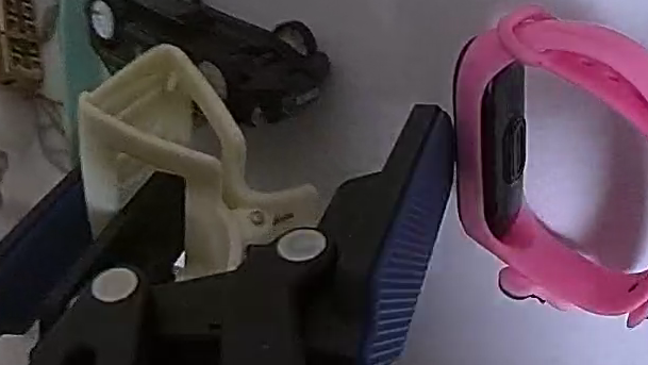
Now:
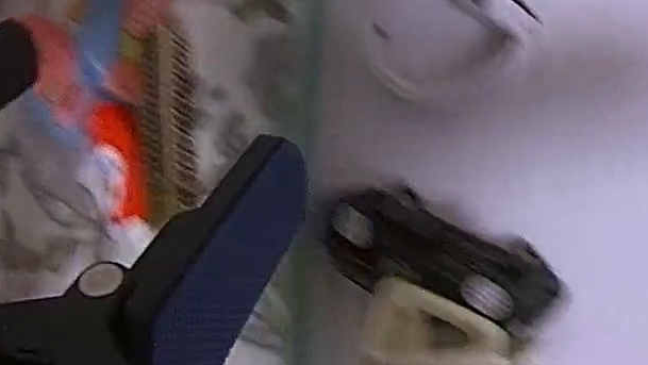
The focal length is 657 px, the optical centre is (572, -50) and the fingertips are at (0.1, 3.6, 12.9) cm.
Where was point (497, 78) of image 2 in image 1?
out of view
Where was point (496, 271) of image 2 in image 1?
[252, 55]
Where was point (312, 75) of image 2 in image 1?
out of view
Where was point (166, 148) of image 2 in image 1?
[0, 1]
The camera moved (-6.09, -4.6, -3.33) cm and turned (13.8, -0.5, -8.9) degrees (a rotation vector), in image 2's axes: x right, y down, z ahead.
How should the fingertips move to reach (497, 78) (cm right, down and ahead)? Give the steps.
Match in image 1: out of view, so can't triangulate
Depth ≈ 19.5 cm
Right of the camera = (x - centre x) × depth / focal length = (497 - 572) × 19.5 / 657 = -2.2 cm
Down from the camera = (y - centre y) × depth / focal length = (78 - (-50)) × 19.5 / 657 = 3.8 cm
Offset = (right, down, depth) - fingertips = (-2.2, 3.8, 19.5) - (0.1, 3.6, 12.9) = (-2.3, 0.2, 6.6) cm
Between the fingers? no
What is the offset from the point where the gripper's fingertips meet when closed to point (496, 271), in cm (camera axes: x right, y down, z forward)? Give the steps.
Match in image 1: (252, 55)
Lens distortion: too large to triangulate
Depth ≈ 16.4 cm
Right of the camera ≈ -2.1 cm
Down from the camera ≈ 8.8 cm
Offset = (right, down, depth) - fingertips = (-2.1, 8.8, 16.4) - (0.1, 3.6, 12.9) = (-2.2, 5.2, 3.5) cm
Between the fingers? no
